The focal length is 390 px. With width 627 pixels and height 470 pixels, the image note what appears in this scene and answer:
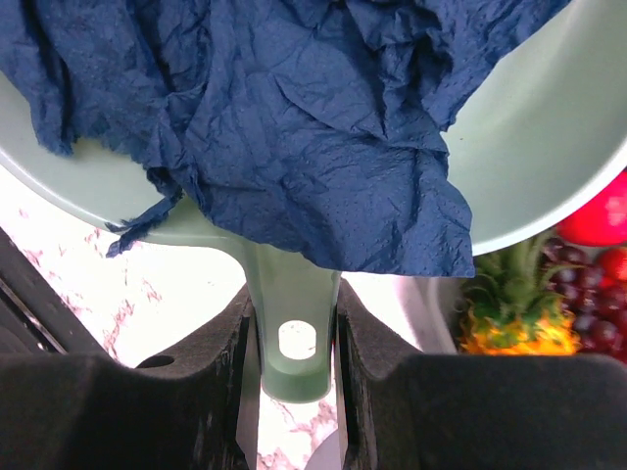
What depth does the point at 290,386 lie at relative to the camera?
132 millimetres

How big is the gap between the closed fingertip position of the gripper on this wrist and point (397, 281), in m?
0.247

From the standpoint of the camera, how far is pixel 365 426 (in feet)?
0.197

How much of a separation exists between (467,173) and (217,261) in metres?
0.266

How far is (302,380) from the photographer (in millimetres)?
132

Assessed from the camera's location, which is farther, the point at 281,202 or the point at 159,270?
the point at 159,270

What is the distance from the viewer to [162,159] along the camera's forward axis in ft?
0.266

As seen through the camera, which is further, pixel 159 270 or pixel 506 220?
pixel 159 270

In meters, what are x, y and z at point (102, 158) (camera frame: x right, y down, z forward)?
(-0.056, -0.021, 0.101)

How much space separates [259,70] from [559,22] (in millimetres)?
67

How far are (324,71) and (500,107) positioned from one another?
51mm

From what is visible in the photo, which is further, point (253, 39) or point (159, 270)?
point (159, 270)

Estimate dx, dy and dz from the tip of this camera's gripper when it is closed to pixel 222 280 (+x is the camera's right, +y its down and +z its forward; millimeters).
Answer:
(-76, 19, 191)

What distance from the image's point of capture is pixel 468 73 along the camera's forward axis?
76mm

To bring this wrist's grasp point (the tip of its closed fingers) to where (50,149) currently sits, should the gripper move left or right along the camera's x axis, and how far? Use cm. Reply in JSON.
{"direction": "left", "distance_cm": 5.7}

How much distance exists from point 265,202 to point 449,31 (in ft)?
0.162

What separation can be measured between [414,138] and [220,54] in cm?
4.4

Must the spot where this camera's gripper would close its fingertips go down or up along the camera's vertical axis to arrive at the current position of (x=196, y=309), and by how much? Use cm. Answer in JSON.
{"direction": "down", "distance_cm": 4.5}

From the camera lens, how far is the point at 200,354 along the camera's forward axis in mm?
80

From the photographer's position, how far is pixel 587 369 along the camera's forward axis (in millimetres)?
34

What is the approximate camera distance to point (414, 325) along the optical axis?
0.397m

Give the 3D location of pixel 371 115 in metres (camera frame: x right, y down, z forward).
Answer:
(0.012, -0.026, 0.082)

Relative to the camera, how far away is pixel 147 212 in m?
0.095

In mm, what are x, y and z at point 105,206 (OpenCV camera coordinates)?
(-53, -8, 96)

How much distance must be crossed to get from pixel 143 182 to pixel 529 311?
1.076 ft
